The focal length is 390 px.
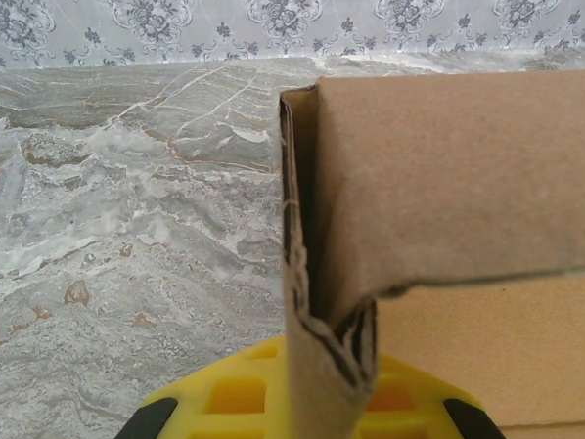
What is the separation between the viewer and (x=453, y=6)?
35.1 cm

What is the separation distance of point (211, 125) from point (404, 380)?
262mm

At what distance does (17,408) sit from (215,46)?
0.31m

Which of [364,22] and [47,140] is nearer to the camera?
[47,140]

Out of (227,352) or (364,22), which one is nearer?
(227,352)

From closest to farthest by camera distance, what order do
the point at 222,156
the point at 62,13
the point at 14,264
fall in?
the point at 14,264 → the point at 222,156 → the point at 62,13

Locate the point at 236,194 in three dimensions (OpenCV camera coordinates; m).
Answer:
(-0.037, -0.017, 0.256)

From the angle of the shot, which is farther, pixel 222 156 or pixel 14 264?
pixel 222 156

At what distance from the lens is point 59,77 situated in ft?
1.09

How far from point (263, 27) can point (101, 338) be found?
11.49 inches

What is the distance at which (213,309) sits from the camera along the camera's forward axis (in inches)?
8.23

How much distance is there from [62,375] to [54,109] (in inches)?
8.53

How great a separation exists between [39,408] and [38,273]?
0.247 feet

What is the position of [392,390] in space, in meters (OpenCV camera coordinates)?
(0.018, 0.031, 0.068)

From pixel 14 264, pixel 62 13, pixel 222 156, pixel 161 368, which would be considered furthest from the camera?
pixel 62 13

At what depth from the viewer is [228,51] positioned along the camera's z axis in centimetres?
36.7

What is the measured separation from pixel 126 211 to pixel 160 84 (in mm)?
134

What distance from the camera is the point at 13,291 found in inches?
8.46

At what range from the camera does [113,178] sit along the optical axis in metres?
0.26

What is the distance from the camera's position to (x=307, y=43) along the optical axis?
0.37m

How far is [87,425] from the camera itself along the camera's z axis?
17.6cm

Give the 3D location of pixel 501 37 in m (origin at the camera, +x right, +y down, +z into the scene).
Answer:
(0.214, -0.186, 0.381)

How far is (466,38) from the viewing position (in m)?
0.38
